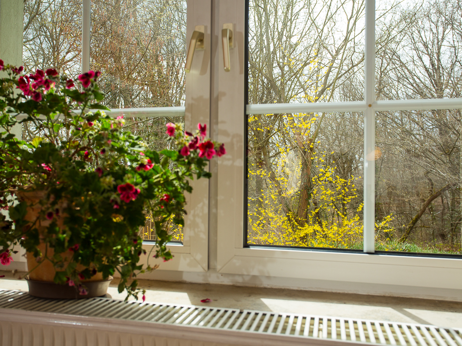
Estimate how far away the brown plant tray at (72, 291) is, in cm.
93.2
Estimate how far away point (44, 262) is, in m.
0.89
